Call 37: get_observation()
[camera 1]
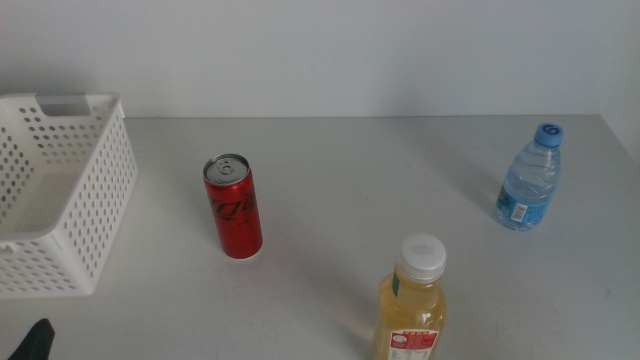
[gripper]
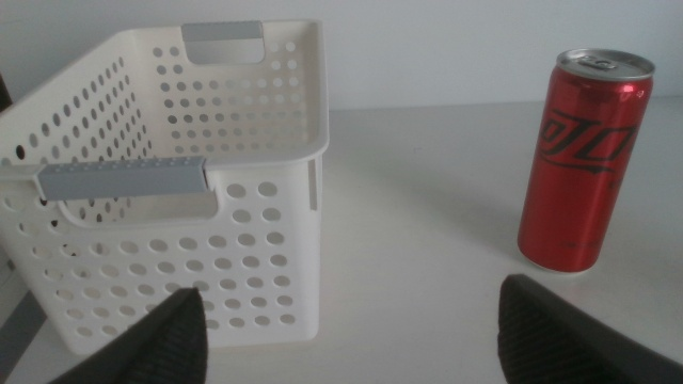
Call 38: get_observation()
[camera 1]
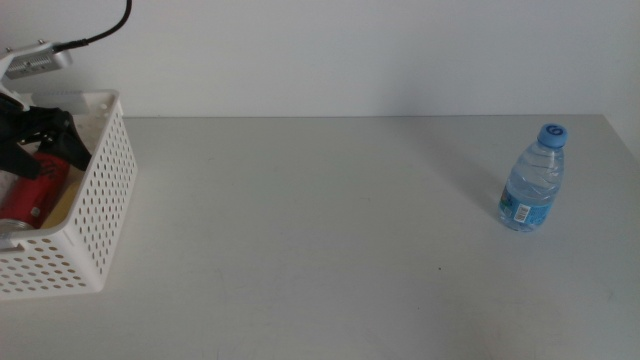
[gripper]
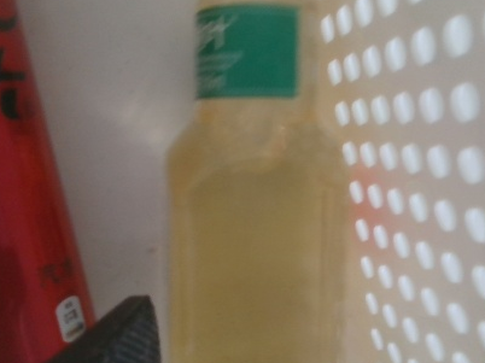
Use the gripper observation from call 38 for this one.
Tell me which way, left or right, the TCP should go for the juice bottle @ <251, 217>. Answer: Left.
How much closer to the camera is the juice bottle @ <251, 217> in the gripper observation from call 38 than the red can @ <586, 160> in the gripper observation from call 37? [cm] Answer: 14.2 cm.
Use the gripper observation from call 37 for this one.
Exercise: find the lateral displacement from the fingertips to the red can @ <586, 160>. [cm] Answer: 14.1 cm to the right.
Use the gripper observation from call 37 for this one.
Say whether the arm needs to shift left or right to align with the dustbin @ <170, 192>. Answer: Left.
